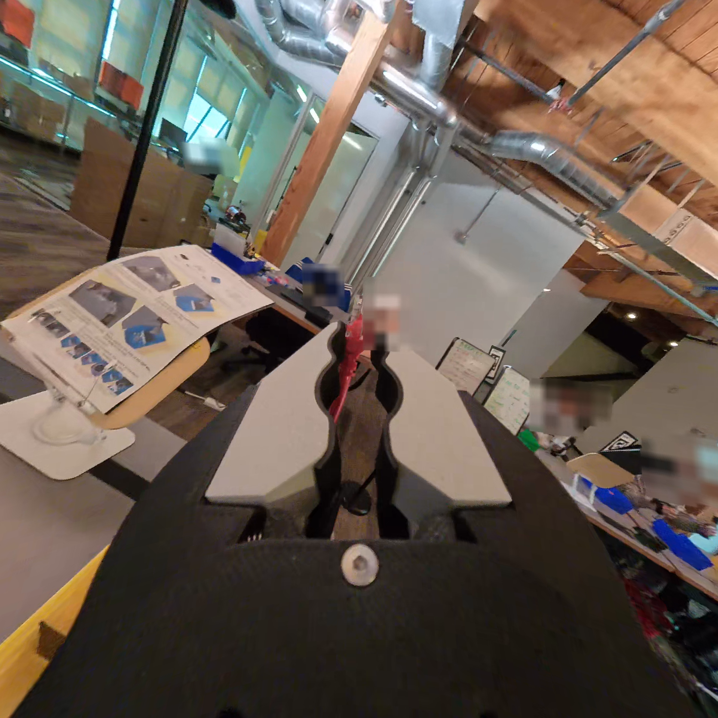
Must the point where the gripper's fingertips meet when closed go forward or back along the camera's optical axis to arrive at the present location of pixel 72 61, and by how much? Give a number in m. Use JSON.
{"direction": "forward", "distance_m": 3.976}

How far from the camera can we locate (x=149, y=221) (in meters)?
3.22

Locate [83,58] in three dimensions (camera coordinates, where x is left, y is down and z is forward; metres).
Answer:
(3.866, -4.228, 4.234)

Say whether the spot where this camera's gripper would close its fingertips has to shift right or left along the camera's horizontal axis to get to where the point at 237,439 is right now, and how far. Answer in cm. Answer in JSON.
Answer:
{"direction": "left", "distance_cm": 3.1}

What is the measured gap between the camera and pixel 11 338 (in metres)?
0.54

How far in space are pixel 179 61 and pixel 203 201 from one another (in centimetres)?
265.0

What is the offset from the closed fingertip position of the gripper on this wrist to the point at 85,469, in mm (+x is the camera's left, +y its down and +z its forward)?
(544, 233, 445)

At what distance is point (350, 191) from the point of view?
3754mm

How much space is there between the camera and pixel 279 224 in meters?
2.66

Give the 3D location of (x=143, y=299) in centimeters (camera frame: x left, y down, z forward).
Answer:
(45.5, -12.6, 63.5)

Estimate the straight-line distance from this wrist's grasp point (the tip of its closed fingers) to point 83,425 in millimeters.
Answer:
806

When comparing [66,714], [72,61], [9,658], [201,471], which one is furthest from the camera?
[72,61]

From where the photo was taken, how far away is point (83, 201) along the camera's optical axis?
116.06 inches

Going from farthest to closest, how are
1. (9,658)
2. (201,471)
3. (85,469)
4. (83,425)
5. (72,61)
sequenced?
(72,61) > (83,425) > (85,469) > (9,658) > (201,471)

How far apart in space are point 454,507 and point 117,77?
727.2cm

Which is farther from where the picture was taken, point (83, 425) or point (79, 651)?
point (83, 425)

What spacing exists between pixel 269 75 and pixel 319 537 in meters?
5.57

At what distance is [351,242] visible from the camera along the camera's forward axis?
4.35m

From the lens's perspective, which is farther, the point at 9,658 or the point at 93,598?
the point at 9,658

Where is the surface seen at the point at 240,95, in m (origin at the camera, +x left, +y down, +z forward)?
(1.796, -4.002, 4.570)

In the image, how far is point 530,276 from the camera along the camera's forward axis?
168.30 inches

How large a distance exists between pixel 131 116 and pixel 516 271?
650.6 centimetres

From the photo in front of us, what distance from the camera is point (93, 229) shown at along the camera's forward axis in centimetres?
302.0

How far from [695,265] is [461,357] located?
262.5cm

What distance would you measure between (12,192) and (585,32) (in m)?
4.85

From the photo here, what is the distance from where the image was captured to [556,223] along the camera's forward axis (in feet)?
13.24

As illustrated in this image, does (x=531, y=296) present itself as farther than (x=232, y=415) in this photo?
Yes
